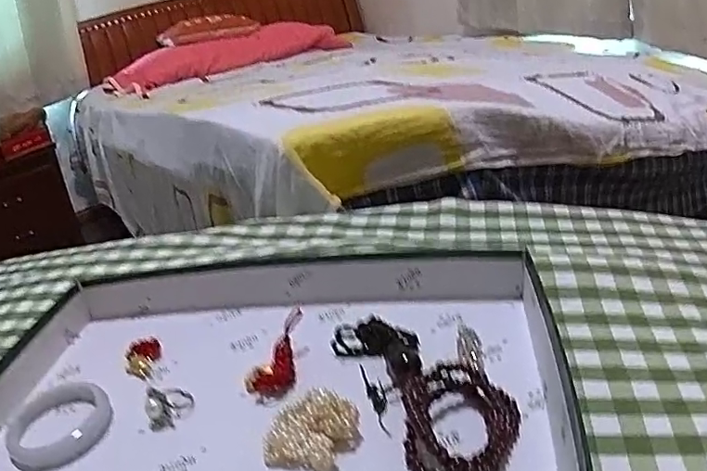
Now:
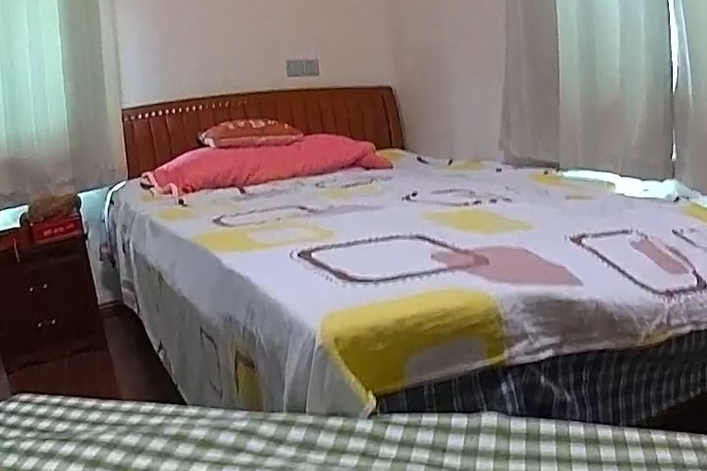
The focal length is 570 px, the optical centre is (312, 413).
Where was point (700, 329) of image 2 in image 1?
[660, 155]
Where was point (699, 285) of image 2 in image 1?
[656, 116]
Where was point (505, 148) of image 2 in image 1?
[463, 21]
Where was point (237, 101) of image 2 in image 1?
[192, 2]
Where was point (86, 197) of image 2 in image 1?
[51, 110]
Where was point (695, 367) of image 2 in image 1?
[661, 194]
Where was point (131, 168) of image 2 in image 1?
[92, 77]
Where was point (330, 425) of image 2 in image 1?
[298, 220]
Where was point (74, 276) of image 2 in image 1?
[47, 186]
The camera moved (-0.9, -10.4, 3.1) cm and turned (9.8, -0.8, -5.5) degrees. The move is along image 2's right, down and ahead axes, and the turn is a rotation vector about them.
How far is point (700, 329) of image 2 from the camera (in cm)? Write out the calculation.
In image 1: (660, 155)
Lens distortion: too large to triangulate
Depth: about 77.1 cm
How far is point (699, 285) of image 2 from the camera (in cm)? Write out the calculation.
In image 1: (656, 116)
Lens distortion: too large to triangulate
Depth: about 80.5 cm
